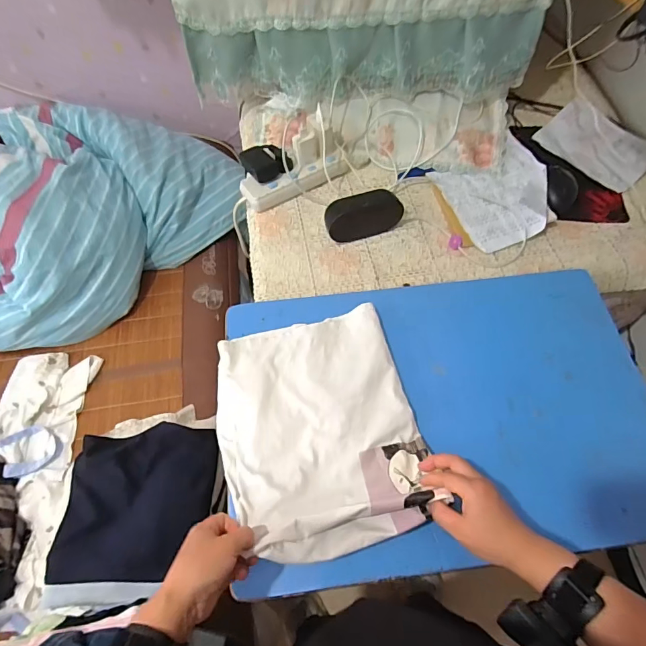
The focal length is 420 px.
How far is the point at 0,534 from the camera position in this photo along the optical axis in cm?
80.6

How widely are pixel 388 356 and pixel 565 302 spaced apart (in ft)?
1.012

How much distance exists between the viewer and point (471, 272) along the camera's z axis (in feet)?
2.364

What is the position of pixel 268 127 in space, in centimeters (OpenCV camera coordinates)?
(-11.3, -40.4, 85.9)

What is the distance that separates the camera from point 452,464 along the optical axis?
0.469 metres

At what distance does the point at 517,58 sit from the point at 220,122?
0.865 m

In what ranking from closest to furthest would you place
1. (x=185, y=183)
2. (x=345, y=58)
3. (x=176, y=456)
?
(x=176, y=456) → (x=345, y=58) → (x=185, y=183)

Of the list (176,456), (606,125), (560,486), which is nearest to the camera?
(560,486)

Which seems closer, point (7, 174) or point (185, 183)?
point (7, 174)

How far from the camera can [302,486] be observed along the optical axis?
512 millimetres

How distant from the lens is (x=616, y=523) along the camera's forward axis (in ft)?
1.702

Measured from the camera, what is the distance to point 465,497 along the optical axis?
42.8cm

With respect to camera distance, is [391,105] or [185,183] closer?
[391,105]

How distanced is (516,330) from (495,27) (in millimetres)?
539

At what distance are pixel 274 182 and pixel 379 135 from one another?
0.807 feet

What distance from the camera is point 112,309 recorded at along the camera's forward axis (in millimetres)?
1011

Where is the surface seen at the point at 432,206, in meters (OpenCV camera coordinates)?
(0.208, -0.221, 0.790)

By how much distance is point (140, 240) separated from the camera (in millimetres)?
1042

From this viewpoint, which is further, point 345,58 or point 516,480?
point 345,58

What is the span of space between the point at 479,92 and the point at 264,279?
569mm

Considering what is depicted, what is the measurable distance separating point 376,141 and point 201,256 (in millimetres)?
559

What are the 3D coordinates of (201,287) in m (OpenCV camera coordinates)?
(-0.319, -0.094, 1.089)

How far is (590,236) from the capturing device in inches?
30.23
